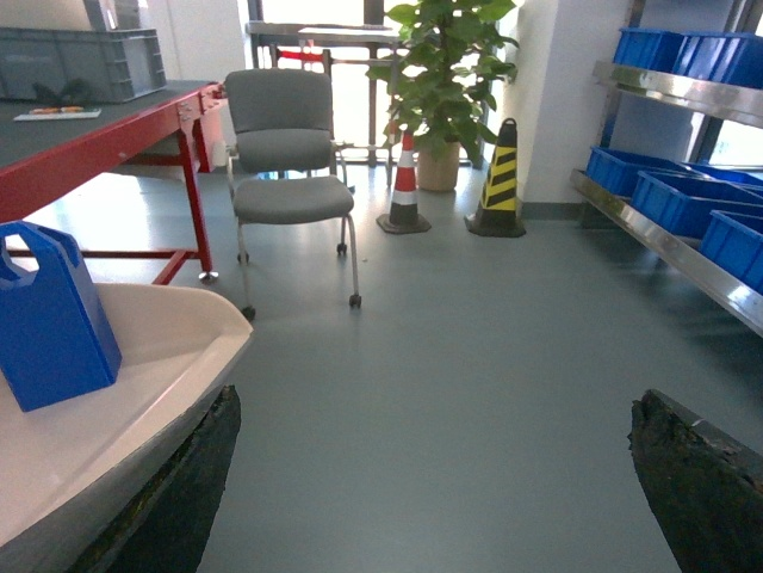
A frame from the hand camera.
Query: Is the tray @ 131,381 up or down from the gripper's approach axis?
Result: down
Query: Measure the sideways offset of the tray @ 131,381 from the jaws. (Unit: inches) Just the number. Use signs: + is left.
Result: 6.2
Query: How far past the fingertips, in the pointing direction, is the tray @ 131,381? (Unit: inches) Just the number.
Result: 5.0
